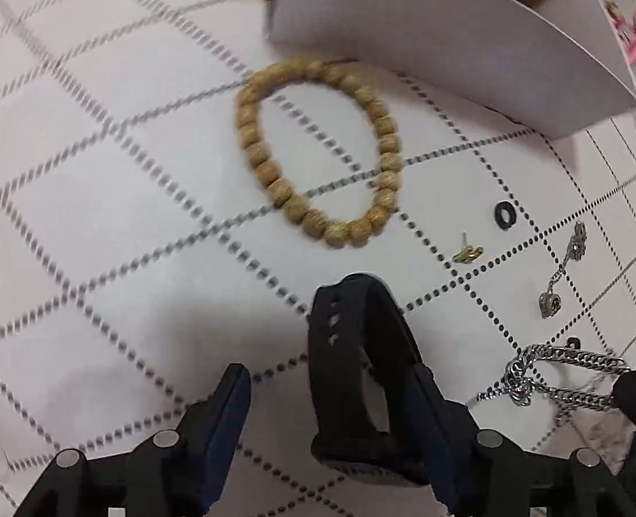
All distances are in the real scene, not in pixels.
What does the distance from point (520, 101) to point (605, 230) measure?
0.12 m

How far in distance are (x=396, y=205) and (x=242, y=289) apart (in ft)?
0.24

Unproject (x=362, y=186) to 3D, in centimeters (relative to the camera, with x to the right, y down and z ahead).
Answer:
(1.8, -3.0, 14.2)

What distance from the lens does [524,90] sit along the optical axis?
13.2cm

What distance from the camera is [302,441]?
12.5 cm

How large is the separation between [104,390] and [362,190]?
5.17 inches

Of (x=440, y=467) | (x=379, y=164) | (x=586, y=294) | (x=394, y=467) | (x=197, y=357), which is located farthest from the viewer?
(x=586, y=294)

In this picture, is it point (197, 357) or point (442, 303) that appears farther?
point (442, 303)

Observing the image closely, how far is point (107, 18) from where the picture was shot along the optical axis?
0.402 ft

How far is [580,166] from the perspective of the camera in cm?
18.4

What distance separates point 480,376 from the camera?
147 mm

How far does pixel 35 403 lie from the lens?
0.328 feet

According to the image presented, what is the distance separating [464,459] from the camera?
66 millimetres

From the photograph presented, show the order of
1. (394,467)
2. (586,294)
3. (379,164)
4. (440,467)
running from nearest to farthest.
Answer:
(440,467), (394,467), (379,164), (586,294)

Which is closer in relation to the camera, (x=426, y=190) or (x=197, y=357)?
(x=197, y=357)

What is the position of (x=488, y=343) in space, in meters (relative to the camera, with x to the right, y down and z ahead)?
(0.082, 0.040, 0.150)

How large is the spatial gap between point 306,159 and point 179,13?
0.339 ft

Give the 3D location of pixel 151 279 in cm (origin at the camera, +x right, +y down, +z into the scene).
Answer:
(-6.2, 0.7, 11.9)

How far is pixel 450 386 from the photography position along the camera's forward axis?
0.14 m

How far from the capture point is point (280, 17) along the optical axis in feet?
0.40

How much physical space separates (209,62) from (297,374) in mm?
138

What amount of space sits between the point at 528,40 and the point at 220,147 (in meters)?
0.13

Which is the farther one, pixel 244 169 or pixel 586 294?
pixel 586 294
